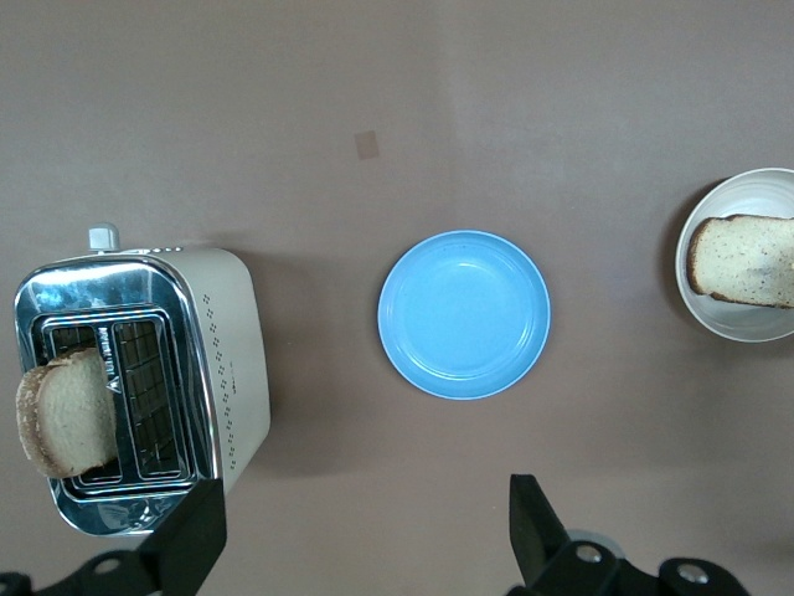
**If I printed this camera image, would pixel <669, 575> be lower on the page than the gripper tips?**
yes

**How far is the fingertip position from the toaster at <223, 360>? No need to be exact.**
13 inches

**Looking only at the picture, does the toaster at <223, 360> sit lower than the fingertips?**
no

